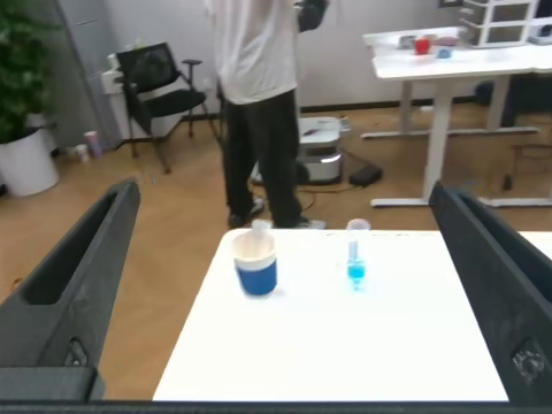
Prompt: From where the camera is, is the surface at [453, 289] the more distant one compared to the surface at [359, 30]? Answer yes or no.
Response: No.

Prompt: From the camera, how far is the surface at [300, 22]? Answer in feet.
Response: 6.1

Prompt: Distance from camera: which is greater, the surface at [370, 288] or the surface at [79, 161]?
Response: surface at [79, 161]

Prompt: What depth would a depth sensor at the camera report for the surface at [174, 51]? Answer in feet.
Response: 10.7

Prompt: How far back from the lens is the surface at [470, 171]? Answer in feet.
Response: 7.5

